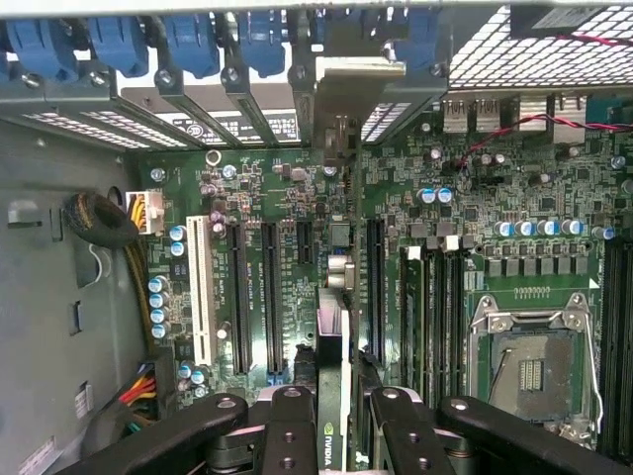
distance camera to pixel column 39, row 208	15 cm
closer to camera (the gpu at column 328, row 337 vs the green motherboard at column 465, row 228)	The gpu
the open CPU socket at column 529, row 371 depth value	24 cm
